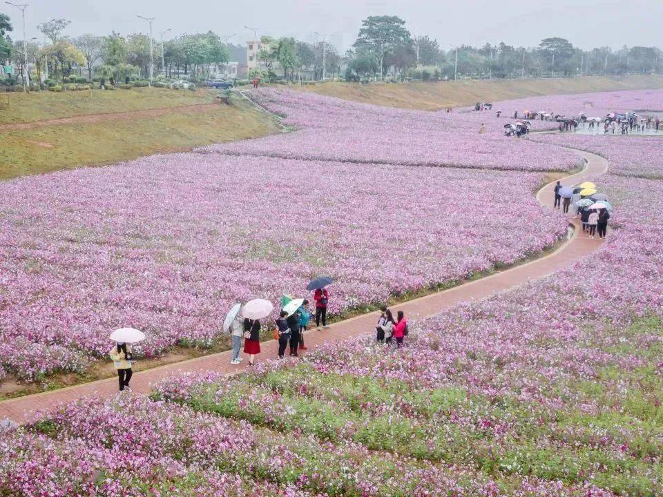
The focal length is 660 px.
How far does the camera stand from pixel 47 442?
12388 mm

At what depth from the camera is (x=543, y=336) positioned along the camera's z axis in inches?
727

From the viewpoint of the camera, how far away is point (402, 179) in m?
46.9

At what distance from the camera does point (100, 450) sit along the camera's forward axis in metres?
12.4

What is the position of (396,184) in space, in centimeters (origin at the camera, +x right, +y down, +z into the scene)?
(437, -432, 4460)

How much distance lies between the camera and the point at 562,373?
15.8 metres

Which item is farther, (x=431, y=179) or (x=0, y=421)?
(x=431, y=179)

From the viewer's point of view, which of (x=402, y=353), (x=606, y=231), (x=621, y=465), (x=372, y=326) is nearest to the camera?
(x=621, y=465)

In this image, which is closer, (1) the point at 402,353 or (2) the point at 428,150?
(1) the point at 402,353

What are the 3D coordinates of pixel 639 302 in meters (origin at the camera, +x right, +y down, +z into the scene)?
(9.99, 1.76, 21.31)

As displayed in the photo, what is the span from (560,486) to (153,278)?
16.0 metres

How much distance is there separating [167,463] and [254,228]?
1982 centimetres

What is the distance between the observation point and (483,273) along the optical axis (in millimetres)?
26098

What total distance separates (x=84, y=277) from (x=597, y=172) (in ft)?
139

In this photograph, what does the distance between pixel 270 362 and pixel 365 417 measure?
3.96 m

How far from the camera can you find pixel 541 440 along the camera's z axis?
12.7 meters

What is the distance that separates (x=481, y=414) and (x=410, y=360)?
125 inches

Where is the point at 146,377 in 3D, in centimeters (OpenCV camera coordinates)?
(-466, 326, 1670)

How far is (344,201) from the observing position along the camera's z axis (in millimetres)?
38494

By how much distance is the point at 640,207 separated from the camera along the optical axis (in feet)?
121

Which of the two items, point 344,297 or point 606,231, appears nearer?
point 344,297

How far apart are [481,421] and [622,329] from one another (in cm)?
767

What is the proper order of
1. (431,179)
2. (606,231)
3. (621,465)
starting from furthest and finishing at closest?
(431,179) → (606,231) → (621,465)
